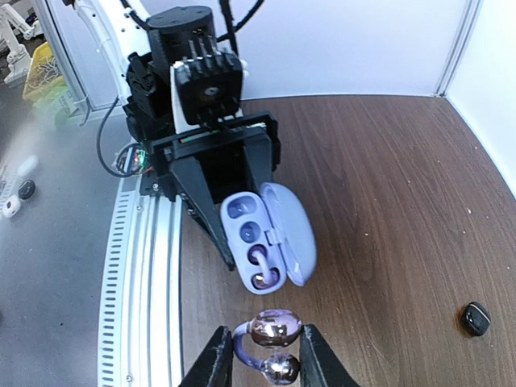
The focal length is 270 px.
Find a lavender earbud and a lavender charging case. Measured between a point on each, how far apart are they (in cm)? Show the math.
Lavender earbud: at (275, 328), depth ≈ 8.9 cm
Lavender charging case: at (271, 221), depth ≈ 16.4 cm
Offset in the image plane ≈ 3.1 cm
Depth offset = 16.4 - 8.9 = 7.5 cm
Total distance = √(offset in the image plane² + depth offset²) = √(3.1² + 7.5²) = 8.1 cm
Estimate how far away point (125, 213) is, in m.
0.433
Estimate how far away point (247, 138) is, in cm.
19.3
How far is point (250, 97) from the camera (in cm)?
66.7
